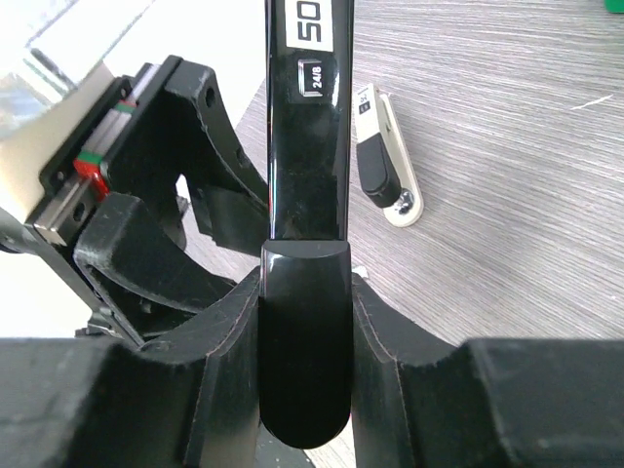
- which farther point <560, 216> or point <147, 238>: point <560, 216>
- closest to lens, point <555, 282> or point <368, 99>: point <555, 282>
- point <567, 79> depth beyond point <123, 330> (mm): 136
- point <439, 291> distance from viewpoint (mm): 313
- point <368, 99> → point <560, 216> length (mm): 199
